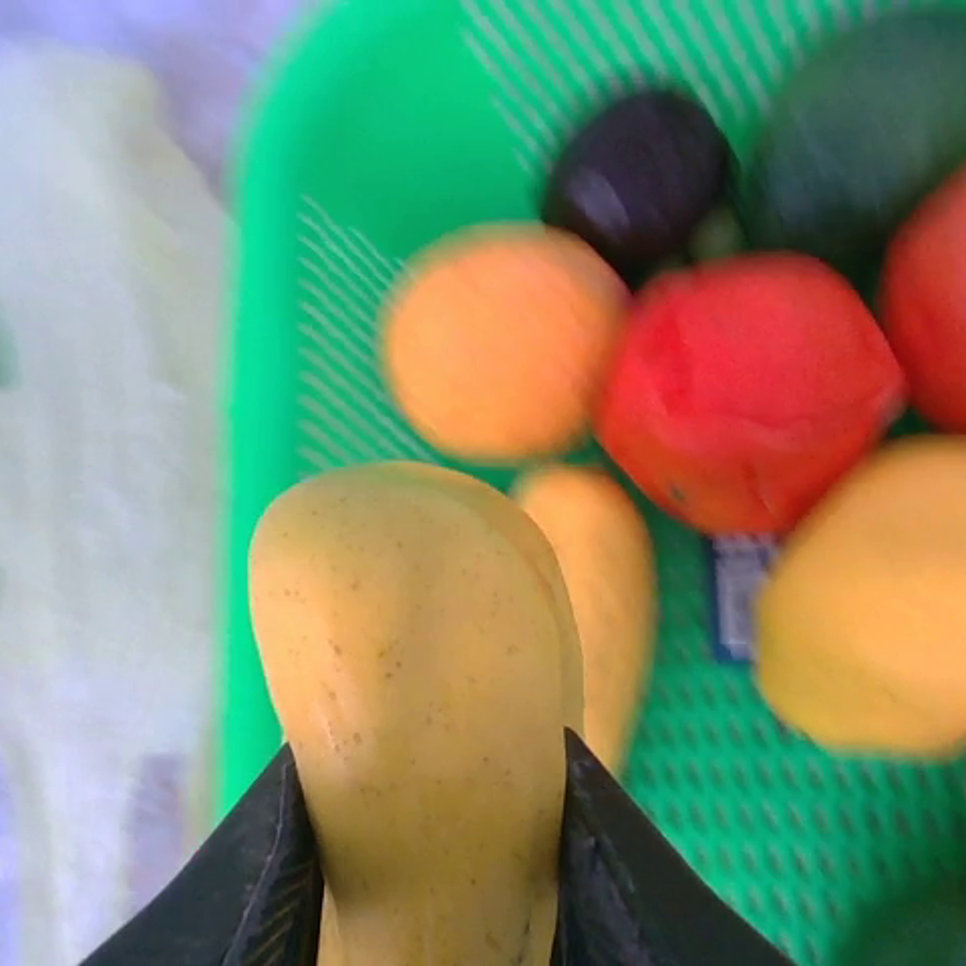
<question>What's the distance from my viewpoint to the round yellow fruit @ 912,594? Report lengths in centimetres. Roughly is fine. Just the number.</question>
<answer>17</answer>
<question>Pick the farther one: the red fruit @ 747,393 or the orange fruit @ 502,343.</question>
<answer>orange fruit</answer>
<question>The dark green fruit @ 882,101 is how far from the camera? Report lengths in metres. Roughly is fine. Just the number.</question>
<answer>0.20</answer>
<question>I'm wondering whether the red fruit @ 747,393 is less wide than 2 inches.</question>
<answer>no</answer>
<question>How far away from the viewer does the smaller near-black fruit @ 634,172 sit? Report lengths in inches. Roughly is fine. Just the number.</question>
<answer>9</answer>
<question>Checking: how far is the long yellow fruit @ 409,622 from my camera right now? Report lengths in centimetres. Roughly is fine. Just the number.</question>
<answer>8</answer>
